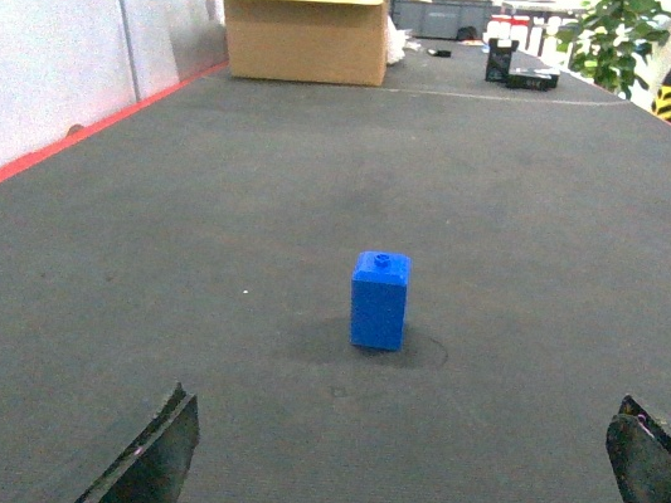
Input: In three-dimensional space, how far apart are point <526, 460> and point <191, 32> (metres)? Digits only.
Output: 1.581
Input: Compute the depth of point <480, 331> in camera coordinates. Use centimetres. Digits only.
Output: 45.9
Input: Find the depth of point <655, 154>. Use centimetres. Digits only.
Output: 99.6
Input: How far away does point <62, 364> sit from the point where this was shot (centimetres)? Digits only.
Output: 42.0
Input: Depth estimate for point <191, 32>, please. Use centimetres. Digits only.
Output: 157.6
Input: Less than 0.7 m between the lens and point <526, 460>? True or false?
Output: true
